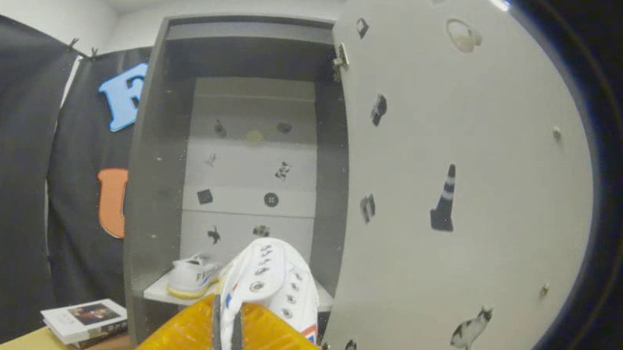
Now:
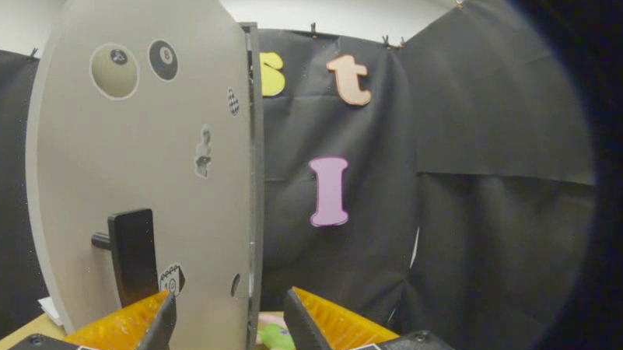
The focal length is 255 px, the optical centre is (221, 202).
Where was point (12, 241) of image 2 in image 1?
[14, 241]
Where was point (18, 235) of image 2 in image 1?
[22, 235]
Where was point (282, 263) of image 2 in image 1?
hidden
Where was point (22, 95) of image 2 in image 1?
[53, 83]
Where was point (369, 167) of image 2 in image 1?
hidden
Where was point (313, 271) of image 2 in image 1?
hidden
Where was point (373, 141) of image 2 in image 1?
hidden
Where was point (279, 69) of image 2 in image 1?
hidden
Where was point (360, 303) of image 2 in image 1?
hidden
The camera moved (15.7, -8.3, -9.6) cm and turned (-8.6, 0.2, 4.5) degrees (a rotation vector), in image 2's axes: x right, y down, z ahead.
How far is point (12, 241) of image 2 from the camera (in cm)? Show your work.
Same point in image 1: (14, 241)
Lens distortion: too large to triangulate
Estimated depth ≈ 90.7 cm
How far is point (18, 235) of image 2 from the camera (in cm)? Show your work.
Same point in image 1: (22, 235)
Lens distortion: too large to triangulate
Estimated depth ≈ 93.9 cm
